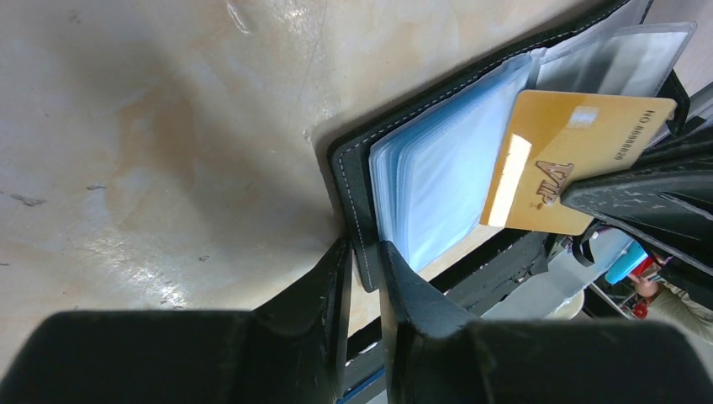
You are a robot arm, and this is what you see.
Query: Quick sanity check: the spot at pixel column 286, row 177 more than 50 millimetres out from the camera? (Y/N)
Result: Y
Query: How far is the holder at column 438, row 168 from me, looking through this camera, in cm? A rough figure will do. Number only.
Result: 13
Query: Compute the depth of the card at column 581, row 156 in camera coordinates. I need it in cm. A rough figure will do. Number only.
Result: 15
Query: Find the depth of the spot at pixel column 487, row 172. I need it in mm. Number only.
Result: 159
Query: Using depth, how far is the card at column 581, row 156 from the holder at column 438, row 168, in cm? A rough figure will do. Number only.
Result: 7
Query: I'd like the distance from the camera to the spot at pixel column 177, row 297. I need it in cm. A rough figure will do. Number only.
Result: 12
